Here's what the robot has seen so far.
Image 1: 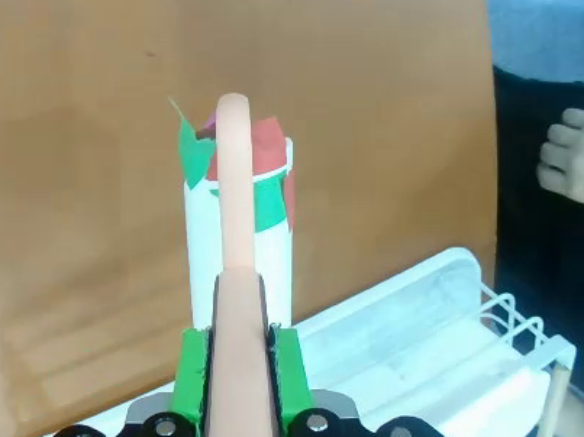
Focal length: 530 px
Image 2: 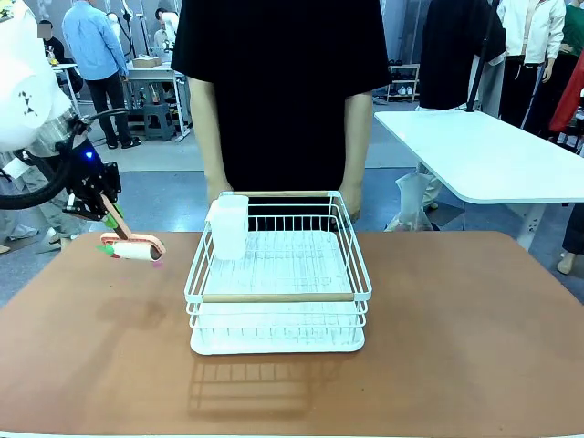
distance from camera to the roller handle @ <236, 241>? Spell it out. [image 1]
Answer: one hundred fifty-eight millimetres
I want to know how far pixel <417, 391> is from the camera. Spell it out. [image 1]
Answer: three hundred thirty-nine millimetres
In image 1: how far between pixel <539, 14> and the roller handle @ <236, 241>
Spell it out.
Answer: one thousand five hundred sixty-six millimetres
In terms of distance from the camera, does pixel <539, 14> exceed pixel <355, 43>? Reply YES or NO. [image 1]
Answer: YES
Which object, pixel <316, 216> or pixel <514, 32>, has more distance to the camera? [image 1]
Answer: pixel <514, 32>
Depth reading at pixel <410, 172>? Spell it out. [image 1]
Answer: three hundred ninety-one millimetres
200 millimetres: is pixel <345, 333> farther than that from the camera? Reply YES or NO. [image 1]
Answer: YES
